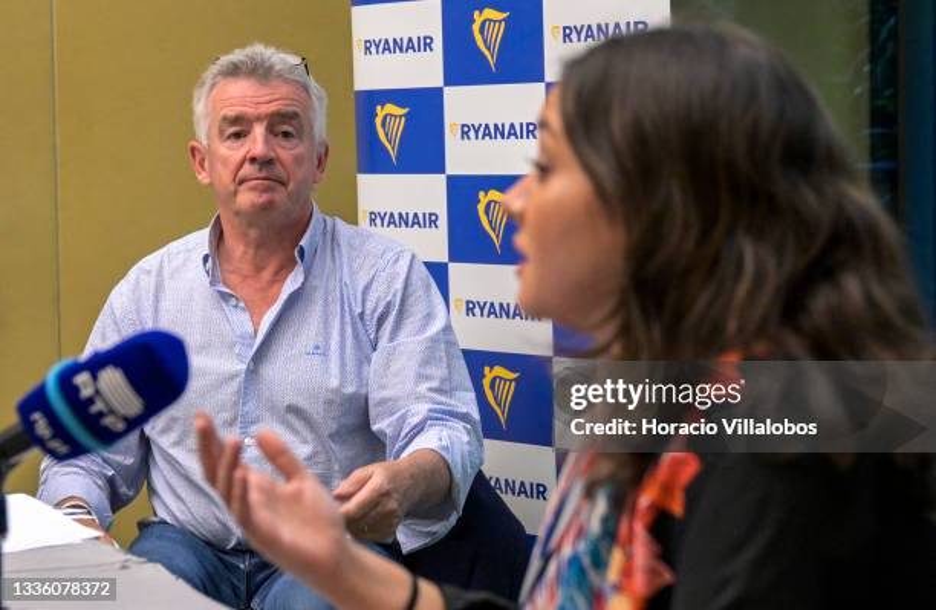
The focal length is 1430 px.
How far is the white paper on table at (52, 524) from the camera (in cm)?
250.2
